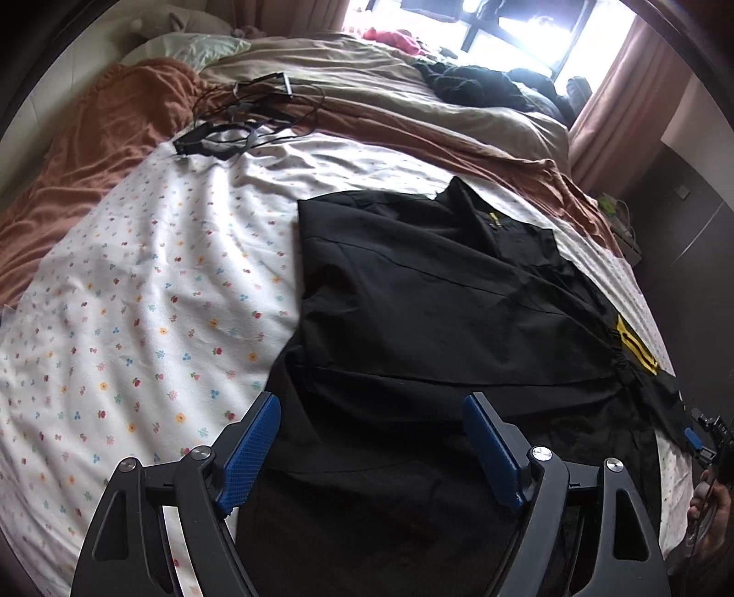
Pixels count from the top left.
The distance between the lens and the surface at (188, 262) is 23.7 cm.
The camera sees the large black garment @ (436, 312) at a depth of 26.3 cm.
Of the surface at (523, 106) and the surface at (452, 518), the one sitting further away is the surface at (523, 106).
